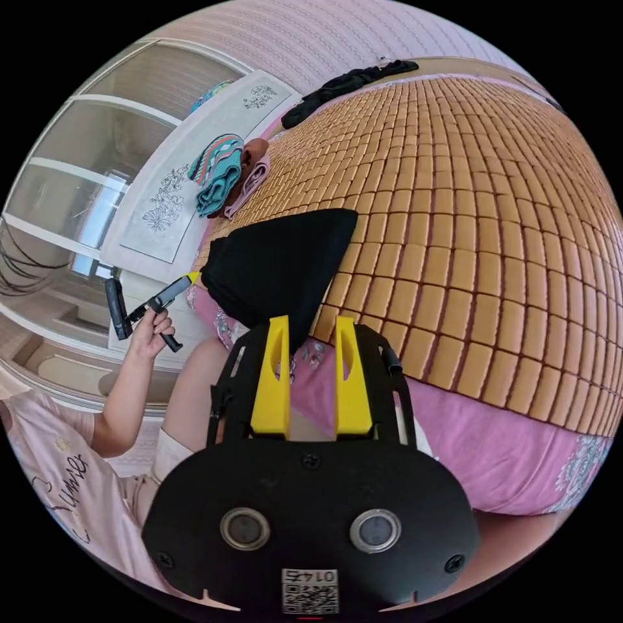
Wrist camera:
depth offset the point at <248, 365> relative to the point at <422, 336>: -6cm
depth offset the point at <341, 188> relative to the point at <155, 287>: -54cm
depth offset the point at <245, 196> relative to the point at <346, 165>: 27cm
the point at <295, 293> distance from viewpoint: 22cm
